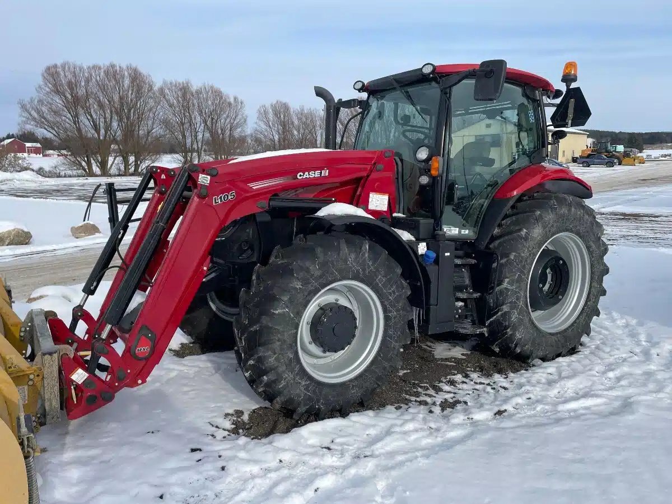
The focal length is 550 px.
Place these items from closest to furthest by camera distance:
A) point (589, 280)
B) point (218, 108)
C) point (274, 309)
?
point (274, 309) < point (589, 280) < point (218, 108)

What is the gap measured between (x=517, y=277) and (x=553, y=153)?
1620 millimetres

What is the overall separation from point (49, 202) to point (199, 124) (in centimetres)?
2498

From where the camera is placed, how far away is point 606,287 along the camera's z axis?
6.79 metres

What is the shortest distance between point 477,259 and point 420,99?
4.45ft

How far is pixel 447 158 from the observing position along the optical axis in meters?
4.20

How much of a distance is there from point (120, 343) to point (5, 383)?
1267mm

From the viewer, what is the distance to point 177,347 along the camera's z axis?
4.62 m

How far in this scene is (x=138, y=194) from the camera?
12.4ft

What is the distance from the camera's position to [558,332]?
4605mm

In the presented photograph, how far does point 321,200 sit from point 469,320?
1624 mm

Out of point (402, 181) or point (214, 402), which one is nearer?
point (214, 402)

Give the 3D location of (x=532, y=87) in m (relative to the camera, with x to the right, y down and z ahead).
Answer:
(1.68, -1.41, 4.72)

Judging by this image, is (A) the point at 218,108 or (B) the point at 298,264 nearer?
(B) the point at 298,264

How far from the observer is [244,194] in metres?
3.37

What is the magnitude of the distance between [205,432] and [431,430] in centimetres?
134

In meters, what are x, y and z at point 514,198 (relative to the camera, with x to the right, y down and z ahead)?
(1.40, -0.42, 4.32)

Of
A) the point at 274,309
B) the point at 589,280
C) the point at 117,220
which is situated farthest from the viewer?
the point at 589,280

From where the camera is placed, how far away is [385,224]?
360cm

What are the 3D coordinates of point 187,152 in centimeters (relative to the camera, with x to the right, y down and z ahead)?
(-1095, -739, 4075)

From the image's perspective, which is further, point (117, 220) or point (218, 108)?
point (218, 108)

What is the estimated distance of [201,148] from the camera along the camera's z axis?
42.1 m

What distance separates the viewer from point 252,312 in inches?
125
